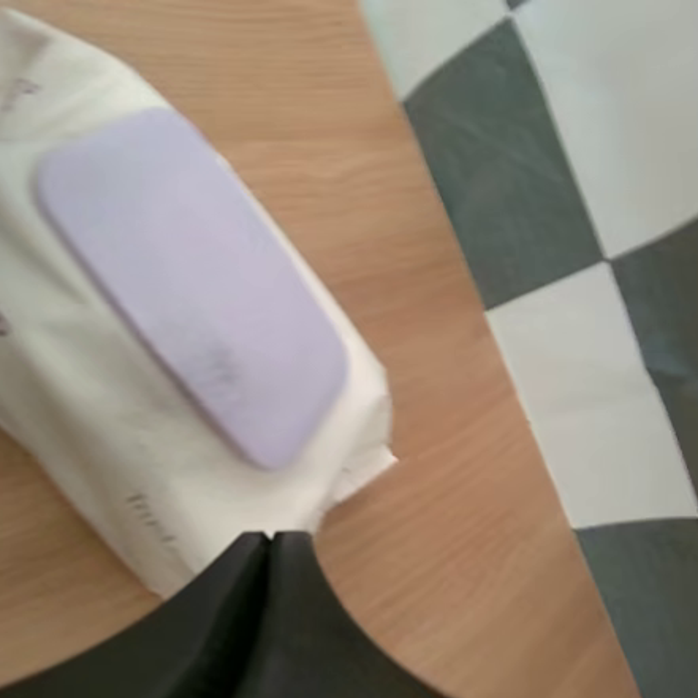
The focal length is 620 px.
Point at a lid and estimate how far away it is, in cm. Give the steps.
Position in the image: (192, 277)
Edge pixels: (89, 135), (319, 423)
Size in the image = sqrt((319 - 89)^2 + (423 - 135)^2) = 369 px
True size ≈ 11.6 cm
Distance = focal length * true size / size in the image = 620 * 11.6 / 369 = 19.5 cm
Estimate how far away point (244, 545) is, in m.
0.111
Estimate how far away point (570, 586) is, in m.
0.394
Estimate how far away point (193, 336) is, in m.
0.189
